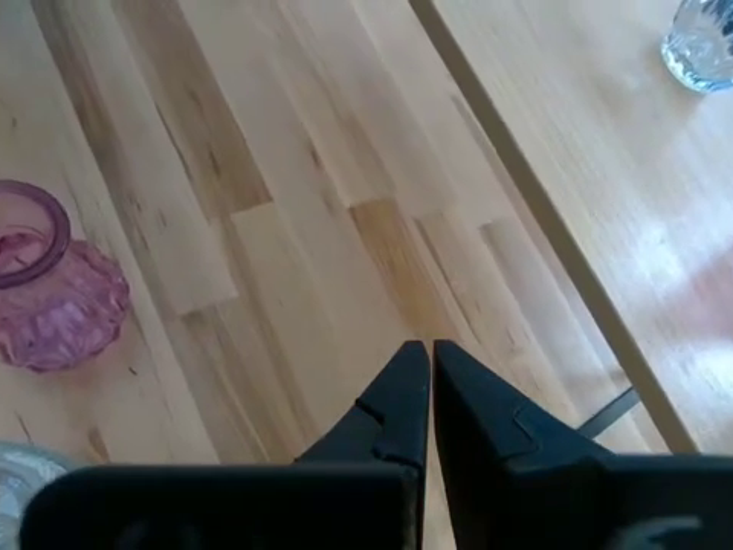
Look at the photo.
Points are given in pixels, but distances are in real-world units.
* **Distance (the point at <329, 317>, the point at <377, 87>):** 19.0 centimetres
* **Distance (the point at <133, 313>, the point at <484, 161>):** 27.6 centimetres
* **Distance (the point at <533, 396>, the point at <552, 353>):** 3.7 centimetres
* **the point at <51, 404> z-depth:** 24.0 centimetres
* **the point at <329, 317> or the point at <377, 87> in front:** the point at <329, 317>
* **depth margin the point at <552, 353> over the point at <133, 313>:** 8.3 centimetres
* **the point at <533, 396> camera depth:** 33.3 centimetres
